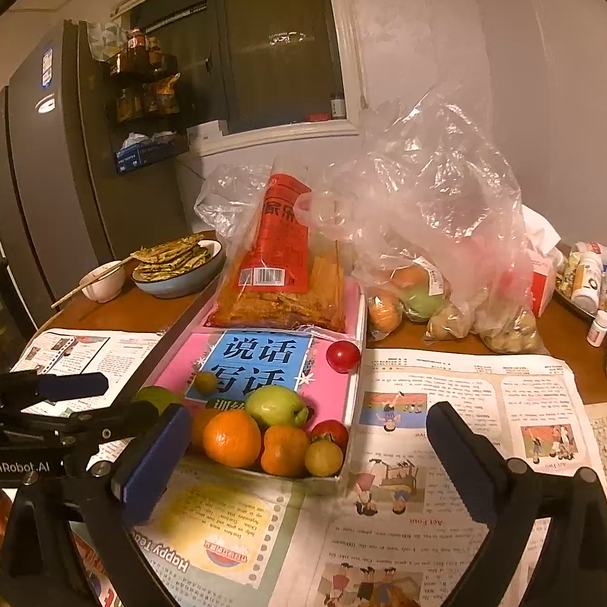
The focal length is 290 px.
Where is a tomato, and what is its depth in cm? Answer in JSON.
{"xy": [328, 429], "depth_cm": 19.9}
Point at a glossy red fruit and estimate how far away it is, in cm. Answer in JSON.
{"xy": [344, 357], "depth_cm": 27.3}
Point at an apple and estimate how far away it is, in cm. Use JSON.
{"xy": [272, 404], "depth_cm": 21.5}
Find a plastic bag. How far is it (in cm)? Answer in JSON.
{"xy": [283, 275], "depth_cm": 33.0}
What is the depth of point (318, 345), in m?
0.323
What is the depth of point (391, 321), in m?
0.324
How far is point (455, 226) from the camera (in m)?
0.233
